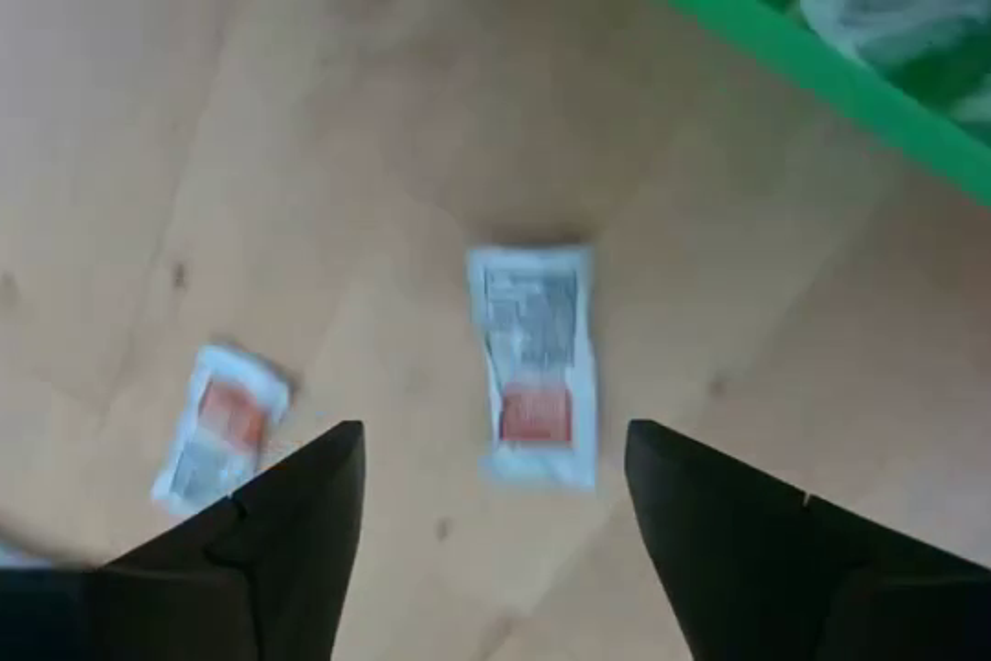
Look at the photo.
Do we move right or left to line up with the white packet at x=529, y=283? right
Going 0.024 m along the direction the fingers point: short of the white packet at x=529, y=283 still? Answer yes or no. yes
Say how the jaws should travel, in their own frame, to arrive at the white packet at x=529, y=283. right: 0.011 m / up: 0.020 m / forward: 0.036 m
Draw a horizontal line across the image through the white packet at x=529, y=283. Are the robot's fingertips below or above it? below
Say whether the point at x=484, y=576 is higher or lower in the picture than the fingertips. lower
